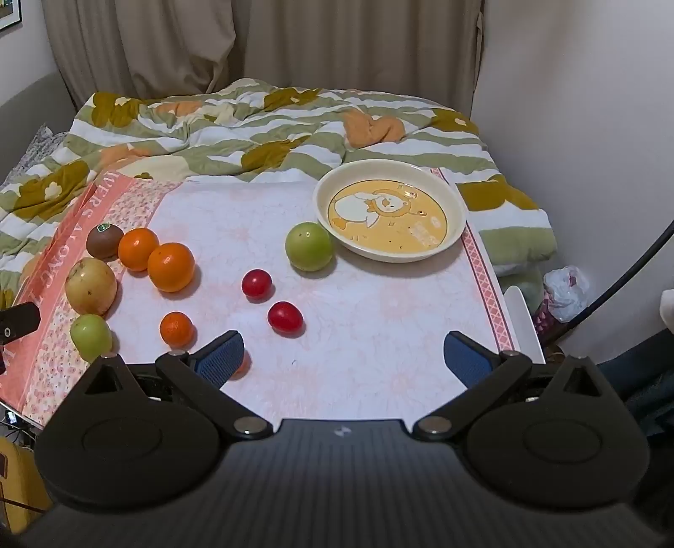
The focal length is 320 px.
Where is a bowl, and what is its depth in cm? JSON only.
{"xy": [456, 227], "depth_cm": 38.4}
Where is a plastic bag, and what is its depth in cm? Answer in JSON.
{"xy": [566, 290], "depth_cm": 67.9}
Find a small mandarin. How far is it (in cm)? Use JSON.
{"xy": [176, 328], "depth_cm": 27.6}
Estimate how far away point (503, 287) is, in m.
0.643
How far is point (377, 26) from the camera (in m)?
1.133
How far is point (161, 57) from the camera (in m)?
1.058
